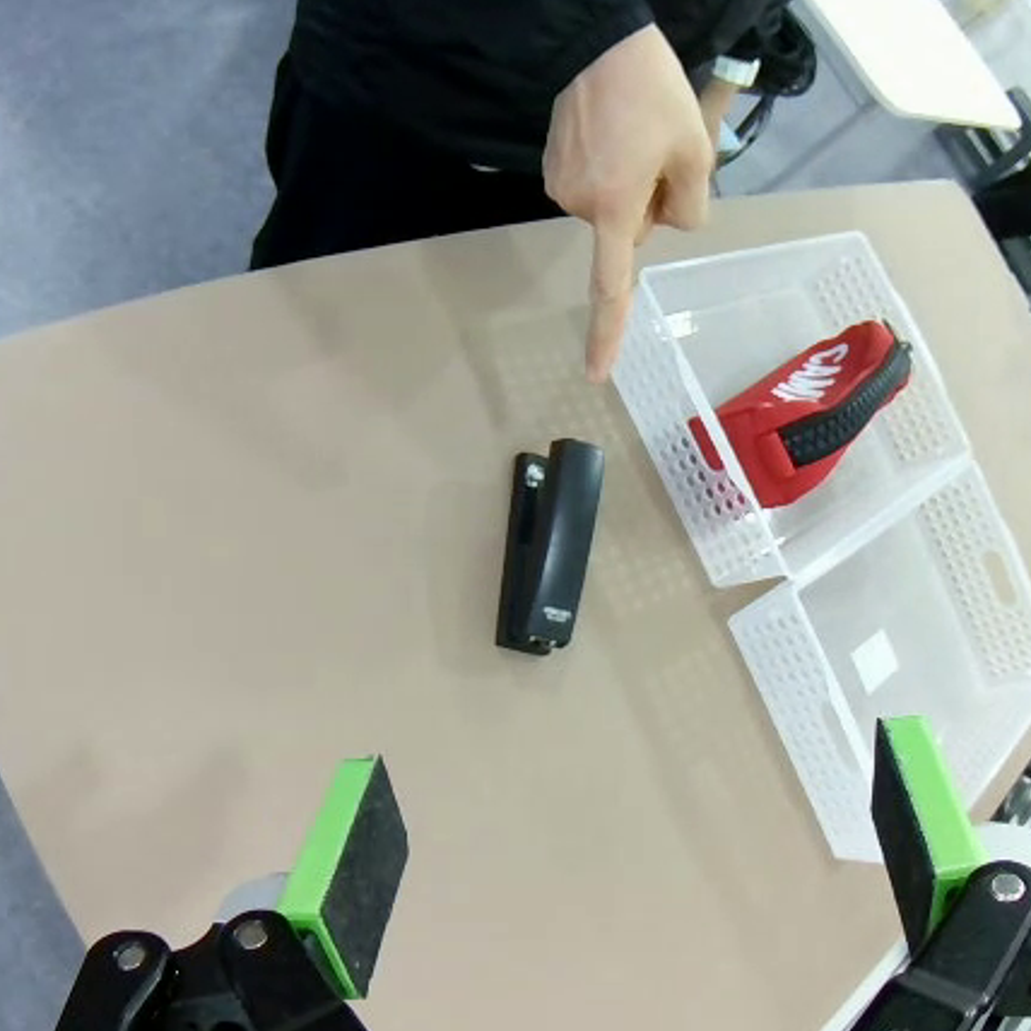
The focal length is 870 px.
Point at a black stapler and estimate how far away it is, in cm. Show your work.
Position in the image: (555, 499)
Edges: (538, 654), (561, 439)
Size in pixels = √((561 - 538)² + (654 - 439)²) = 216 px
Actual size ≈ 11.9 cm
Distance from the camera = focal length · actual size / size in pixels = 870 · 11.9 / 216 = 47.9 cm
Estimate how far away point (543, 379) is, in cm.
55.1
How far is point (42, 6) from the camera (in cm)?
135.7
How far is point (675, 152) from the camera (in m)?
0.411
